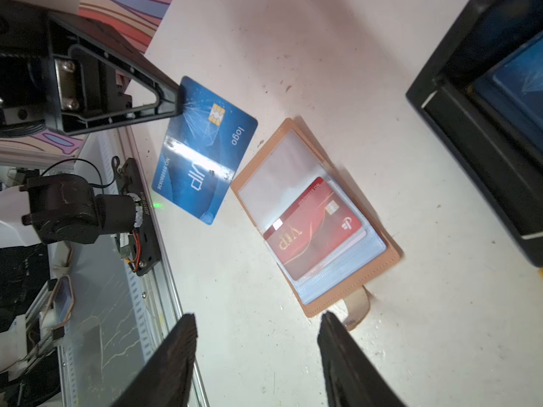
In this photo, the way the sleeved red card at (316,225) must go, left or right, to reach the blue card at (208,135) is left.
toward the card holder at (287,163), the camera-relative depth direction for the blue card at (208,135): farther
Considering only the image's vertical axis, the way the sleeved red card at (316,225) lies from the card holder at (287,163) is down.
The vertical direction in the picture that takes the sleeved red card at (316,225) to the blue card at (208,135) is up.
